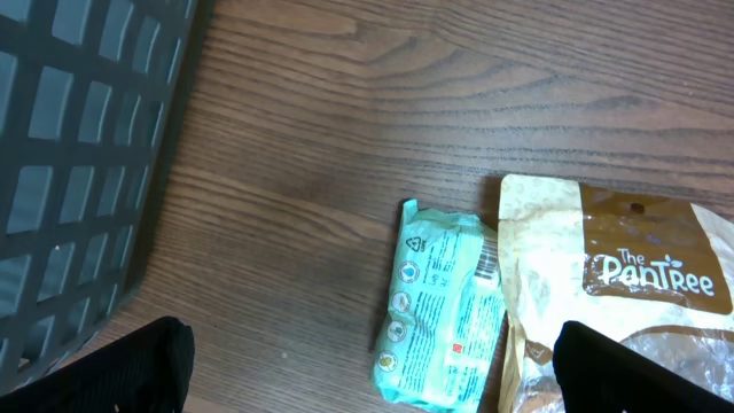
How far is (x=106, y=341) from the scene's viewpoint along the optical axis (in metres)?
0.27

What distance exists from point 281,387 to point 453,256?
0.513 feet

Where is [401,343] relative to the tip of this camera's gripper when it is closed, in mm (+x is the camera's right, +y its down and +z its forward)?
(21, 48, 129)

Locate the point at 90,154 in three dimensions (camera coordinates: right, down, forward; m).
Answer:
(-0.121, -0.023, 0.161)

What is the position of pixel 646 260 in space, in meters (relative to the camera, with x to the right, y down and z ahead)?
(0.147, 0.028, 0.196)

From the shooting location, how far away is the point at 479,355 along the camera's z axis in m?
0.23

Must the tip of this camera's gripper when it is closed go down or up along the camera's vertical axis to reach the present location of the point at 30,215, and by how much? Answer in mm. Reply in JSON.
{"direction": "up", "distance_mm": 31}

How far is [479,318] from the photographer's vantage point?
0.23 metres

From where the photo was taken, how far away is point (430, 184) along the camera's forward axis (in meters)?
0.25

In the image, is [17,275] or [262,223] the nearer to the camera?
[17,275]

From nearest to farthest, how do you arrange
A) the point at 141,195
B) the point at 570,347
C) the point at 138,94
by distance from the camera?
the point at 570,347 → the point at 138,94 → the point at 141,195

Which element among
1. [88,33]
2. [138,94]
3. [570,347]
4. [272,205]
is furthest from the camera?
[272,205]

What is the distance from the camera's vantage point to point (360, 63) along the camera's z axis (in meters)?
0.24

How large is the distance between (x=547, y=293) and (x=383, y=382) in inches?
4.37

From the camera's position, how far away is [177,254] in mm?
263

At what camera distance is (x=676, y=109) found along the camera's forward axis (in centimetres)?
23.3

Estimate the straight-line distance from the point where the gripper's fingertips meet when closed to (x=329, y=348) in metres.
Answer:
0.18

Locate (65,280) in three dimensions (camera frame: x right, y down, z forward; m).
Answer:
(-0.140, 0.034, 0.171)

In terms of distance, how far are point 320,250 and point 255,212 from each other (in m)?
0.05

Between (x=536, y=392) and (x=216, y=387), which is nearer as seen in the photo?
(x=536, y=392)

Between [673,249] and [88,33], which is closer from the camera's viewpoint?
[88,33]

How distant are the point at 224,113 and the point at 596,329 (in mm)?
268

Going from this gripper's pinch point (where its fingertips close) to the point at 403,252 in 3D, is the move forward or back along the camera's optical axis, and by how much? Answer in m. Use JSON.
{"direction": "forward", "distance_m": 0.137}

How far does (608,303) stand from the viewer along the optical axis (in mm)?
207

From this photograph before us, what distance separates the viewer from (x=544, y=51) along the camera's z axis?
9.27 inches

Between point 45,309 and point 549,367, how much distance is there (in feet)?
0.89

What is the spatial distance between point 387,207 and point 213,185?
0.12 meters
